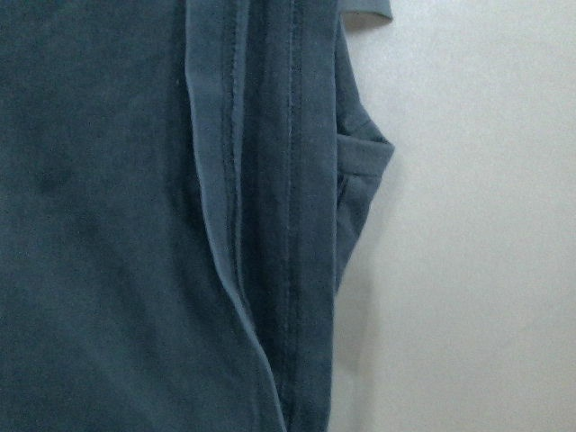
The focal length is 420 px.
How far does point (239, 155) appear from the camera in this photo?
18.3 centimetres

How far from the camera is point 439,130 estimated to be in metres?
0.207

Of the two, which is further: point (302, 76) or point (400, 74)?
point (400, 74)

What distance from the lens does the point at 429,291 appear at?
0.656ft

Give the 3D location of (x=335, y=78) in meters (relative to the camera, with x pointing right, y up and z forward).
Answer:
(0.021, 0.063, 0.194)

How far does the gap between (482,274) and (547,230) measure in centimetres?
4.3

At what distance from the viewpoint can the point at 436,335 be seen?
0.652ft

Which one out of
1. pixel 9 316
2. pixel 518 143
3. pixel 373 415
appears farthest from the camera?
pixel 518 143

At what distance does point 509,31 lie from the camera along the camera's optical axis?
8.51 inches

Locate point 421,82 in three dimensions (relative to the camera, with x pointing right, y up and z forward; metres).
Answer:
(0.066, 0.066, 0.207)

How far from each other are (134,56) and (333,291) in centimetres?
13.3

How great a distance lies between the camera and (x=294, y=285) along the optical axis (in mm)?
177

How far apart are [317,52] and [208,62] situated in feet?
0.160

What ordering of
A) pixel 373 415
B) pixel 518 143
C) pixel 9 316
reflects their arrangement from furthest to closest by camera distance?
pixel 518 143 → pixel 373 415 → pixel 9 316

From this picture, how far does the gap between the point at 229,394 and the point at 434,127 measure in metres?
0.157

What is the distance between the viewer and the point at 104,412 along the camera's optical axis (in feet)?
0.551

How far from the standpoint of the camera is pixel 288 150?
0.593 feet

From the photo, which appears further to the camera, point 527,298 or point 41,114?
point 527,298

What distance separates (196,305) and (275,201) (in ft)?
0.183

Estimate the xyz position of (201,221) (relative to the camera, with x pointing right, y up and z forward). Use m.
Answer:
(-0.038, -0.003, 0.179)

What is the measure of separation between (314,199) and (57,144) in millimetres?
110

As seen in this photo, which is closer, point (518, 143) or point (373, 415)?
point (373, 415)

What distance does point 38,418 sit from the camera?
0.165 metres
